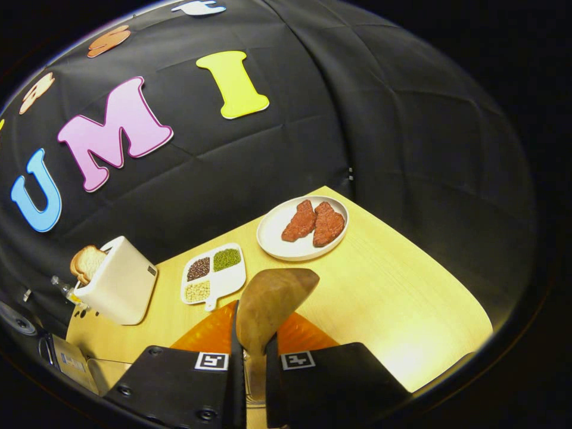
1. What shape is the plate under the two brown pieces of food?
The plate is round.
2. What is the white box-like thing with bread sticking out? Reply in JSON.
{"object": "toaster"}
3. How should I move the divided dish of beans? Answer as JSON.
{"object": "divided dish", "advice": "Grip it firmly, keep it level and move it slowly so the contents don't spill."}
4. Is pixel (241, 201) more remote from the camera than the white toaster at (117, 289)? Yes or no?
Yes
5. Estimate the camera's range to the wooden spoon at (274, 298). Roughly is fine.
Somewhere near 8 centimeters.
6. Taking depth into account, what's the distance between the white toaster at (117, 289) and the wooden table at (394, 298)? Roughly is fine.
~51 centimeters
